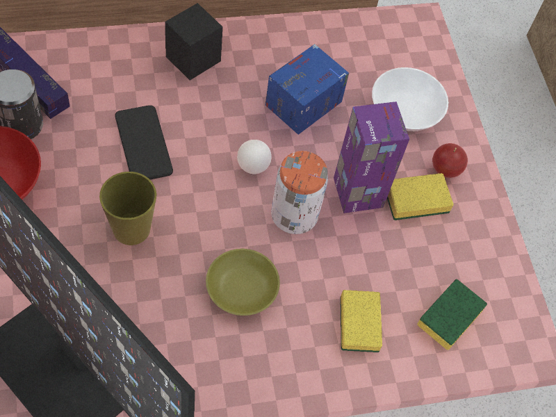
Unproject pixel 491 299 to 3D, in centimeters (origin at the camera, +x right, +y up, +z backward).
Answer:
(34.5, -14.7, -142.6)

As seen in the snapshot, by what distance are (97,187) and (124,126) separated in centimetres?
12.5

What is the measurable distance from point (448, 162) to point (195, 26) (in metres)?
0.497

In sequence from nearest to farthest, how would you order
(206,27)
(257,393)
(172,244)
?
1. (257,393)
2. (172,244)
3. (206,27)

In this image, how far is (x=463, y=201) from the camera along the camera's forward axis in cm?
151.7

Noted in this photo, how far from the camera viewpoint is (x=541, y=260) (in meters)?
2.514

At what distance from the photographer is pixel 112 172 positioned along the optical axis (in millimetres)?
1481

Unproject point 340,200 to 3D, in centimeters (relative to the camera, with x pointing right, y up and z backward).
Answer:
(10.5, 1.4, -149.2)

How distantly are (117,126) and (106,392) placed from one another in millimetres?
476

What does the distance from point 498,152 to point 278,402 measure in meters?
1.609

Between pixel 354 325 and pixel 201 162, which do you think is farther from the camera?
pixel 201 162

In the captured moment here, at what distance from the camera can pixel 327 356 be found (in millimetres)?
1350

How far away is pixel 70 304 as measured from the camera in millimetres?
987

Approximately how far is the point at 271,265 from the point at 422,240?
26.6cm

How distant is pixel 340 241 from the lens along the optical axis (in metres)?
1.454

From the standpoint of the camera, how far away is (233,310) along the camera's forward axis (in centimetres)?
136.0

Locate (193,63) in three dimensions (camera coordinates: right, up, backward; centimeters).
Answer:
(-15.0, 25.7, -156.1)

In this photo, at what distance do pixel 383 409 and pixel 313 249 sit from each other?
0.279m

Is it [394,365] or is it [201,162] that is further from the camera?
[201,162]

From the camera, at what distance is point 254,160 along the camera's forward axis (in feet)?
4.791

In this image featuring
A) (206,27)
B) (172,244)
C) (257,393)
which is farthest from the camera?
(206,27)

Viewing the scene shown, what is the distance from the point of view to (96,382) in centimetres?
128.6
